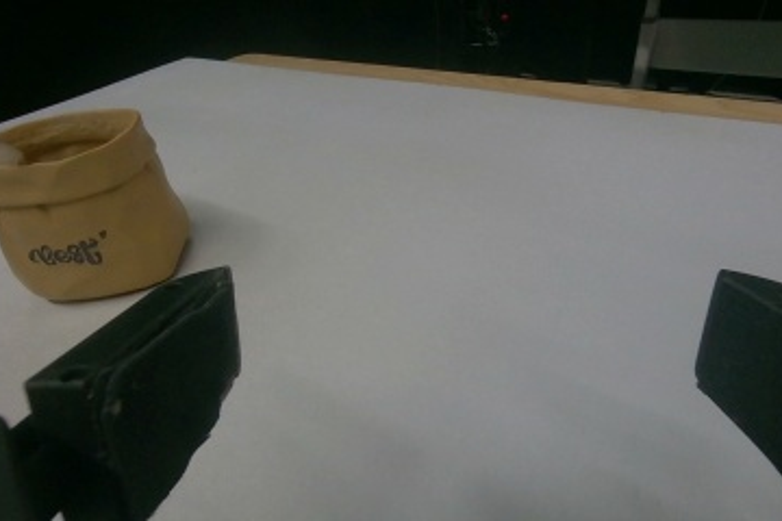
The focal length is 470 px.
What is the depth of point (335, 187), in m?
0.314
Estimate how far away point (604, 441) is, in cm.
15.9
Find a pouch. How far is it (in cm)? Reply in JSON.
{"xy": [79, 202], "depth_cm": 21.1}
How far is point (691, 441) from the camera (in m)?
0.156
